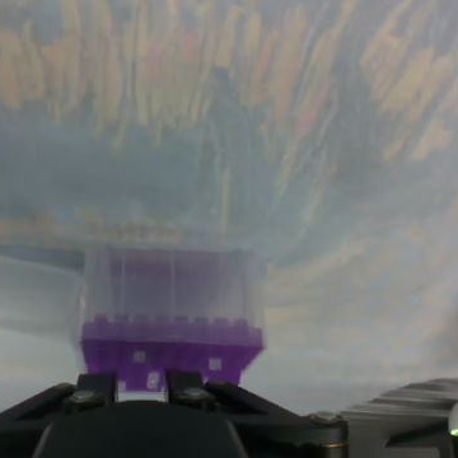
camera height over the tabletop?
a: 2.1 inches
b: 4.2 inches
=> b
